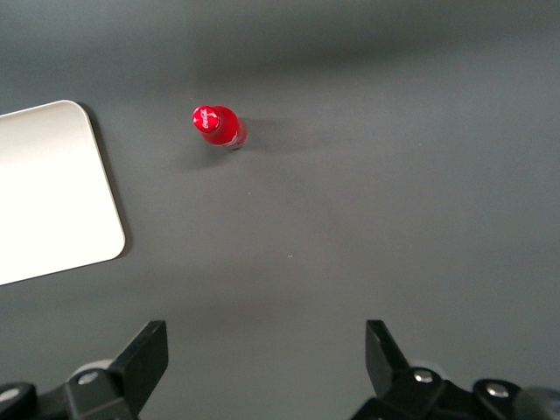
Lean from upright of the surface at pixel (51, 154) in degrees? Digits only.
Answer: 88
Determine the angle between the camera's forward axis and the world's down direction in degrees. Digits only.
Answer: 6
